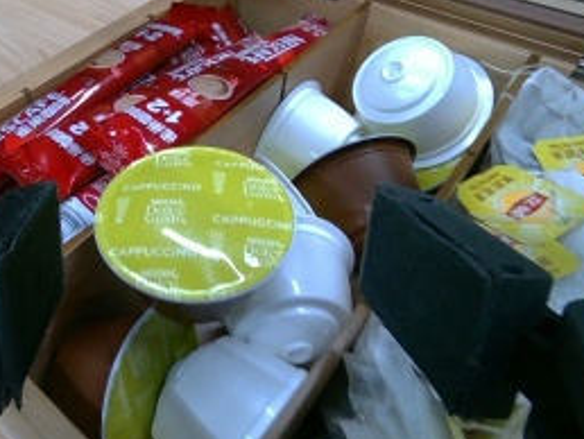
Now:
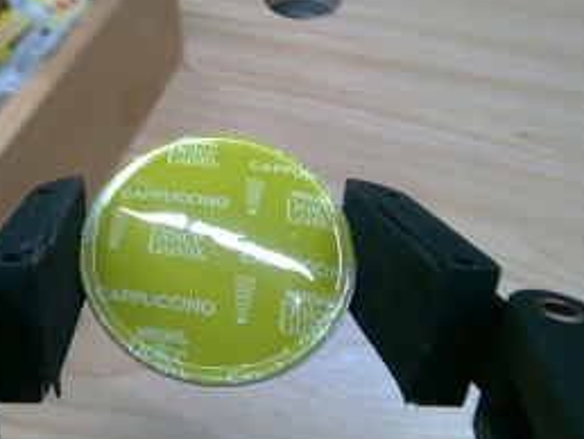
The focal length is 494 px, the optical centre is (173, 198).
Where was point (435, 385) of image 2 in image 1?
on the gripper
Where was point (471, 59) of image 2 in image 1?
out of view
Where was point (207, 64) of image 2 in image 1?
out of view
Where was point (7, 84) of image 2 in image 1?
out of view
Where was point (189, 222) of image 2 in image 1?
moved
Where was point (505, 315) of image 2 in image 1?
on the gripper
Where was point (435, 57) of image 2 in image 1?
out of view
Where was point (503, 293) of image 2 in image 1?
out of view
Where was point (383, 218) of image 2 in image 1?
on the gripper
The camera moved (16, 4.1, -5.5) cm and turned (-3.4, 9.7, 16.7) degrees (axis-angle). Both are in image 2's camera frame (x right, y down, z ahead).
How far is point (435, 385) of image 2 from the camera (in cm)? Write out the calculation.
Same point in image 1: it moves with the camera, so can't triangulate
Depth by eye ≈ 7.4 cm
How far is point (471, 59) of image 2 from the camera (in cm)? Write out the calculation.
Same point in image 1: out of view, so can't triangulate
Depth by eye ≈ 27.3 cm
